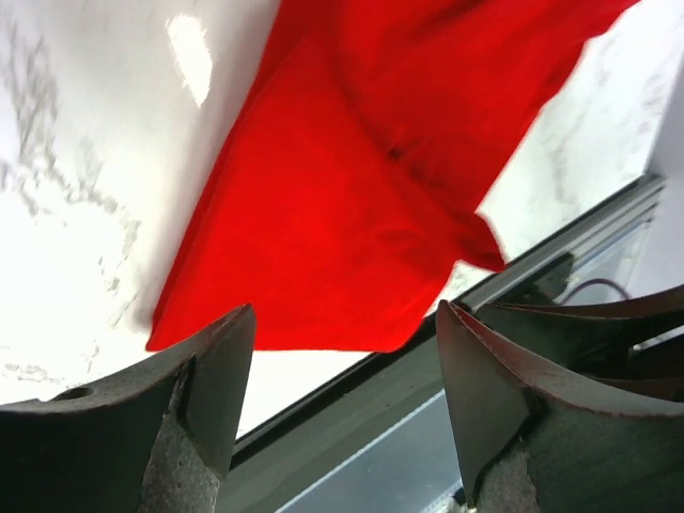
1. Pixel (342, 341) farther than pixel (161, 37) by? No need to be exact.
16 centimetres
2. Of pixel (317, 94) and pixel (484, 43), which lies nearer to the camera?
pixel (317, 94)
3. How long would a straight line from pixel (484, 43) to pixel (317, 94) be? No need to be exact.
13 centimetres
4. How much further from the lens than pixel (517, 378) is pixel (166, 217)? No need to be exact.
15 centimetres
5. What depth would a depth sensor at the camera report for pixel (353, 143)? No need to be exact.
26 centimetres
